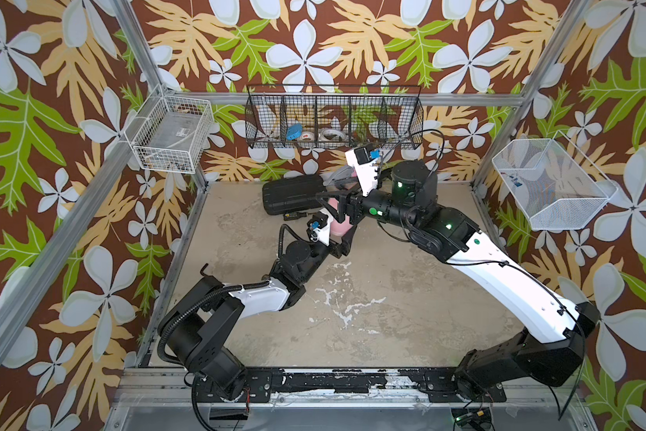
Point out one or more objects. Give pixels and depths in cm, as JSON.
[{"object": "pink spray bottle", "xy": [337, 228], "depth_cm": 75.1}, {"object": "pink grey spray nozzle", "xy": [343, 177], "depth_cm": 65.0}, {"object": "black plastic case", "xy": [292, 194], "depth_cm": 111.6}, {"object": "white tape roll in basket", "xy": [330, 134], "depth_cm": 100.7}, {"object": "black yellow screwdriver", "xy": [289, 216], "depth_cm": 109.3}, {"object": "black base rail", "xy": [258, 387], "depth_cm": 75.2}]
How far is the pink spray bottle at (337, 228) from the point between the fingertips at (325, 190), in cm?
16.3
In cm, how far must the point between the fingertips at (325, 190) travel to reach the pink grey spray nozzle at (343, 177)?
6.0
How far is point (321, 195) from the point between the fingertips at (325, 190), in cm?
4.5
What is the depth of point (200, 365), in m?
0.458
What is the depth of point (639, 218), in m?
0.604
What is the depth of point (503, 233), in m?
1.102
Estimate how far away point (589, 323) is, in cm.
40.8
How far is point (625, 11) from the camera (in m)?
0.647
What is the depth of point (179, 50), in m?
0.852
